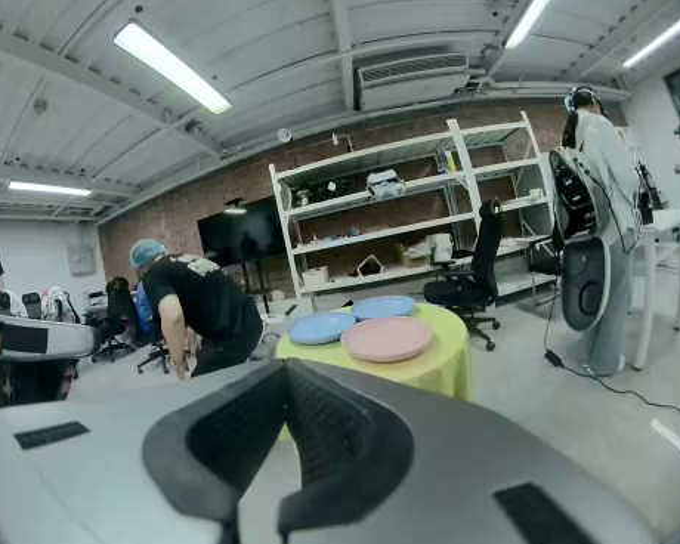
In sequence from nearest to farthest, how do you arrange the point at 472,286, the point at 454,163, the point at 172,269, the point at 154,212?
the point at 172,269 < the point at 472,286 < the point at 454,163 < the point at 154,212

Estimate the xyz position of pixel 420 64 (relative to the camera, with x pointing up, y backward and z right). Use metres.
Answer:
(2.091, -1.785, 0.957)

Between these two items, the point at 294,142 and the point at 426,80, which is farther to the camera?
the point at 294,142

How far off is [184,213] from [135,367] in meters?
2.413

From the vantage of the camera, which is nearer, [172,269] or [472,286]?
[172,269]

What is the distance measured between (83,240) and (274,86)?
5.027 meters

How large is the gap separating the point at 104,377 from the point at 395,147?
4.239 m

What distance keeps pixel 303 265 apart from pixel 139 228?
3278 millimetres

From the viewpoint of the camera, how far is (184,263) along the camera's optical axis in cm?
90.5

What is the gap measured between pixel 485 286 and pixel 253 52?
108.34 inches

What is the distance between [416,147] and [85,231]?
6309 mm

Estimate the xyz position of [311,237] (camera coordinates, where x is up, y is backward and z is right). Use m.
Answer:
(0.450, -2.868, -0.367)

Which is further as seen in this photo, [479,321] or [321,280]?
[321,280]

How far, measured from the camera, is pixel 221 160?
8.851ft

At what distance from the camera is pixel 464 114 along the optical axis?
251.1 cm

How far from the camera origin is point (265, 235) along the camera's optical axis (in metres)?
2.437

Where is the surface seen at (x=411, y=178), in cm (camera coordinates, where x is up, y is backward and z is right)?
(114.6, -267.9, 92.9)

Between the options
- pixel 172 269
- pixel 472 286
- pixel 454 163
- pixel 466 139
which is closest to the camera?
pixel 172 269

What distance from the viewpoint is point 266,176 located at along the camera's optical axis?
278.5 cm

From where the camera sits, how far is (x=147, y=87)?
116.8cm

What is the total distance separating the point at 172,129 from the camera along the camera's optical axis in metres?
1.731

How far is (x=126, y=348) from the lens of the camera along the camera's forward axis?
2.439 metres

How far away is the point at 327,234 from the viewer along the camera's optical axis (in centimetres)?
285.4
